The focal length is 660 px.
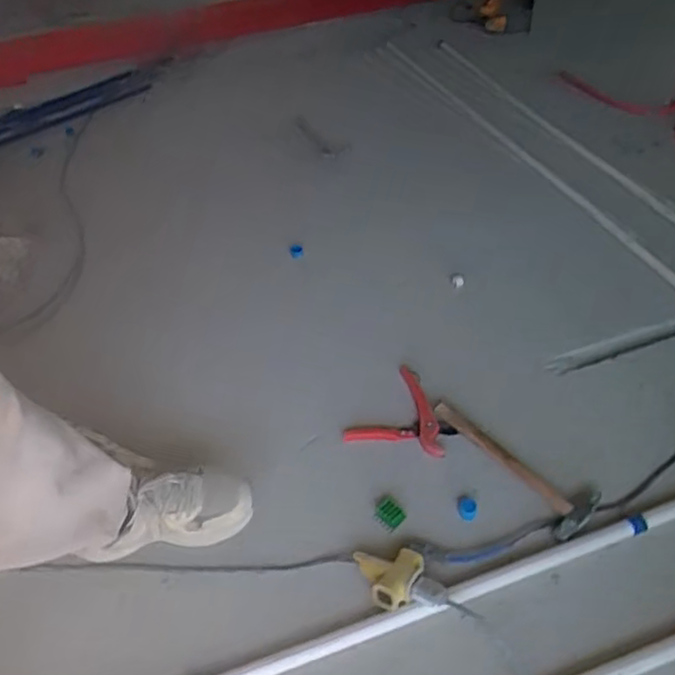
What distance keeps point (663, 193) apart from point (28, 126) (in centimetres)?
190.5

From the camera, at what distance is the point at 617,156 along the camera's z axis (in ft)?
5.61

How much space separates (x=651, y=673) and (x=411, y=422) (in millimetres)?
514

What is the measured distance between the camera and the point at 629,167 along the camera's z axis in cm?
169.9

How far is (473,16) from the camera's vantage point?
240.8 centimetres

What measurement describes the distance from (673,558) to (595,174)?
107.4cm

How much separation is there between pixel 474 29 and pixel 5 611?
231.2 centimetres

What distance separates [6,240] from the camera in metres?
1.65

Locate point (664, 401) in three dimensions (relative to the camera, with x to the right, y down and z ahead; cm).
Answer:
(58.4, 11.4, 116.8)

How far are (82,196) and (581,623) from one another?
175.4 cm

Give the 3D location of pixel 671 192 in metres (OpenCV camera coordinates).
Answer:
(0.849, -0.370, 1.669)

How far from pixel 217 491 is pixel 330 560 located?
0.686ft

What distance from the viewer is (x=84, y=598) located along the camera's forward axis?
0.99 metres

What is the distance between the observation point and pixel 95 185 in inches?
78.12

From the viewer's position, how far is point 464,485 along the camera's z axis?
1.06 meters

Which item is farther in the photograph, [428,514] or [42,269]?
[42,269]

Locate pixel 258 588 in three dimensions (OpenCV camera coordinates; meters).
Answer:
(-0.118, 0.376, 0.983)

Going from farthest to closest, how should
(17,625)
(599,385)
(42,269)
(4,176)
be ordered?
(4,176)
(42,269)
(599,385)
(17,625)

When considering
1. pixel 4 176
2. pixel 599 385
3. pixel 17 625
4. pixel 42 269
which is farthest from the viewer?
pixel 4 176

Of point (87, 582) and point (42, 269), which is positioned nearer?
point (87, 582)

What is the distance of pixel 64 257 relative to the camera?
1.67 meters

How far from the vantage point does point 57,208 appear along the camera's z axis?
180.0 cm
